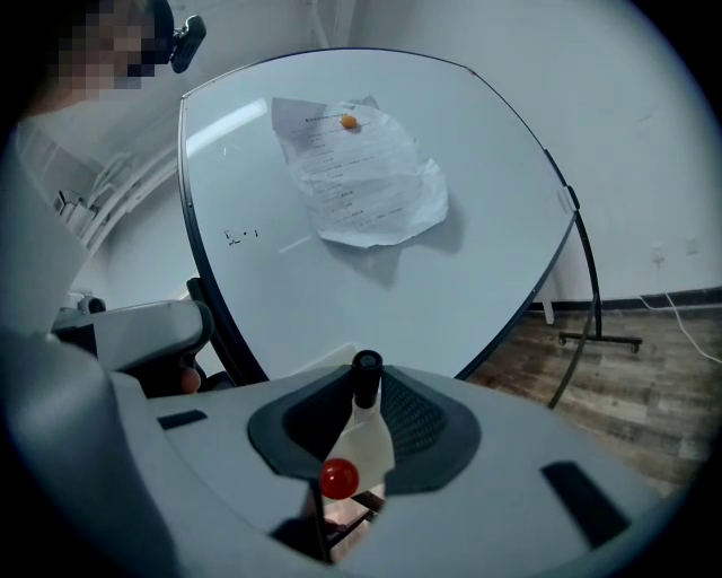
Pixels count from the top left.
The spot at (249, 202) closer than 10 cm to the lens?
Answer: Nope.
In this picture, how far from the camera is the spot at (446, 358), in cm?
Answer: 23.1
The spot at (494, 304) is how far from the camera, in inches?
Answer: 10.2
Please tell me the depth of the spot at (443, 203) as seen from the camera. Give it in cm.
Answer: 22.5
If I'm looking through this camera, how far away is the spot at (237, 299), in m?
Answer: 0.183
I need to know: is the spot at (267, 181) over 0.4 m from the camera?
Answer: Nope.
